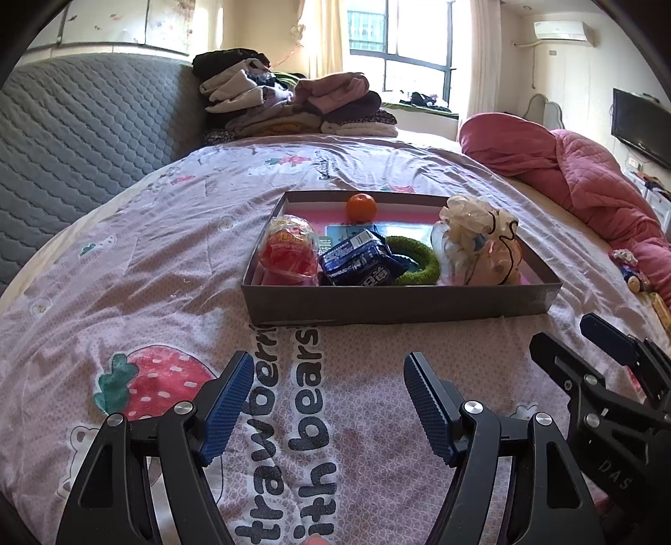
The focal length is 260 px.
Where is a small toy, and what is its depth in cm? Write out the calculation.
Location: (362, 207)
Edge pixels: (345, 207), (376, 207)
Span in pixels = 376 - 345 = 31 px
Actual span ~ 4.1 cm
Distance from the camera = focal length * actual span / span in pixels = 260 * 4.1 / 31 = 34.4 cm
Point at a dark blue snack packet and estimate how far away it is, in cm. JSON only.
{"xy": [362, 260], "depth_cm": 19.2}
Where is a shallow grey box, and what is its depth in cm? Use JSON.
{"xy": [271, 305], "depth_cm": 18.7}
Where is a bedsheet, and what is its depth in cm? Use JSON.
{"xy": [143, 290], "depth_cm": 21.8}
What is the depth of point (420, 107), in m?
2.247
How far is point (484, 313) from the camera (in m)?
0.197
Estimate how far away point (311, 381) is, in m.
0.155
